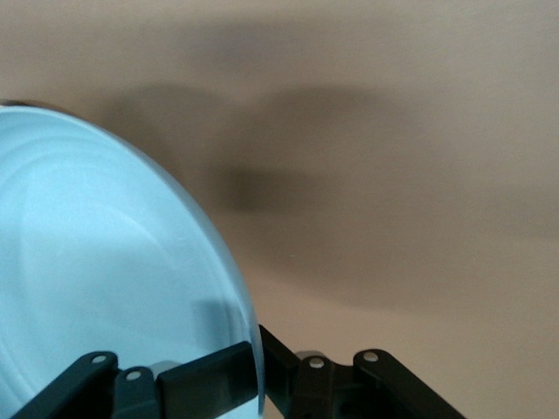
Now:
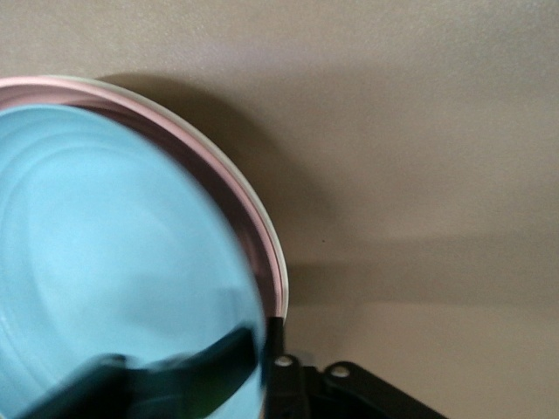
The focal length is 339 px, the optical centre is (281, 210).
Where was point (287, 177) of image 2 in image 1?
hidden
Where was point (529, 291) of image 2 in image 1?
[240, 238]
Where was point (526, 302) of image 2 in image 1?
[239, 244]
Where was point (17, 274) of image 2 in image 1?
out of view
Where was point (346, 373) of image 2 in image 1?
on the gripper
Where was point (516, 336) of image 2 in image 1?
[239, 262]
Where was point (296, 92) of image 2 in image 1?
[122, 125]
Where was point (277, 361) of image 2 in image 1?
on the gripper
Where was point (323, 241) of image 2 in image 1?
hidden
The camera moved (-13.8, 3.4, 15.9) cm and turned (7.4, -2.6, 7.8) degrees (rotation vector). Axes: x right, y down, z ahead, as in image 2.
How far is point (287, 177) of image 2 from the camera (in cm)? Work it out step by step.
In image 1: hidden, so can't triangulate
Estimated depth ≈ 16.3 cm
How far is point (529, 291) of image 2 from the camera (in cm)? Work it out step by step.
In image 1: (240, 238)
Lens distortion: small
With the camera's turn undone = (240, 238) rotated by (-7.4, 2.6, -7.8) degrees = (262, 287)
Shift in x = 262 - 529 = -267 px
Pixels from centre = 262 - 281 = -19 px
Depth = (focal length × move right - pixels from centre × move ahead) / shift = (339 × (-13.8) - (-19) × 15.9) / (-267) = (-4678.2 - (-302.1)) / (-267) = -4376.1 / (-267) = 16.4 cm
